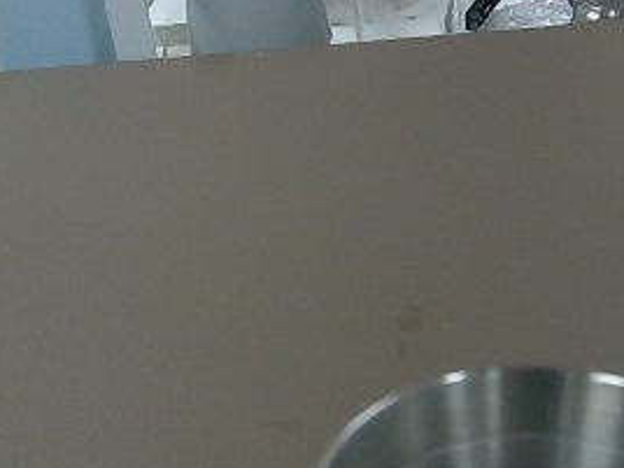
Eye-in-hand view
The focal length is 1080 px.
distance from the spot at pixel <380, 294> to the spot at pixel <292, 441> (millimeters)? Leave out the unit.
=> 67
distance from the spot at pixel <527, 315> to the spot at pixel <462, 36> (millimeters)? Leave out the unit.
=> 209
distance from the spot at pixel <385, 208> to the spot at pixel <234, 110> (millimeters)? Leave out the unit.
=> 105
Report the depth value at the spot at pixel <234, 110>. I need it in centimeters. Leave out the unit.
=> 46.4
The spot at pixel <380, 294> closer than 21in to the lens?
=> Yep.
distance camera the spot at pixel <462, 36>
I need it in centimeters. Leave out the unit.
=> 50.1
